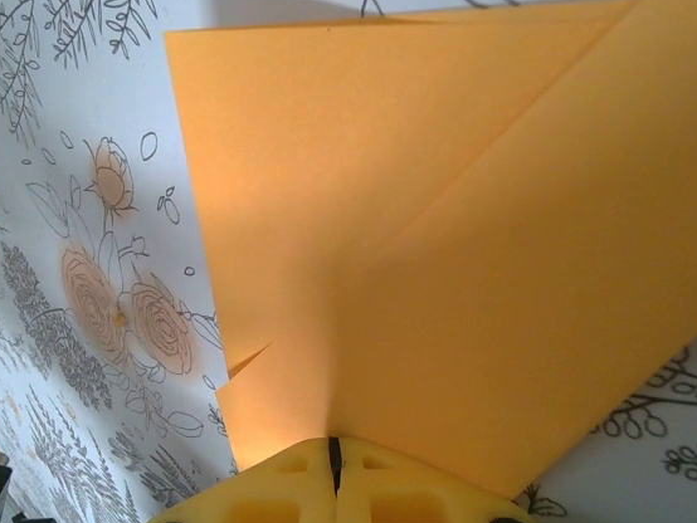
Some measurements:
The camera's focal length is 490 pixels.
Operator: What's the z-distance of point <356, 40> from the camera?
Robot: Around 0.06 m.
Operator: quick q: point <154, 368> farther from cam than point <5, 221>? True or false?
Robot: False.
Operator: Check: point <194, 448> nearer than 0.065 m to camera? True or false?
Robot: False.
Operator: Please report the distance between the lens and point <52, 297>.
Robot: Around 0.18 m.
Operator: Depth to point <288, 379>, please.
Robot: Around 0.09 m.
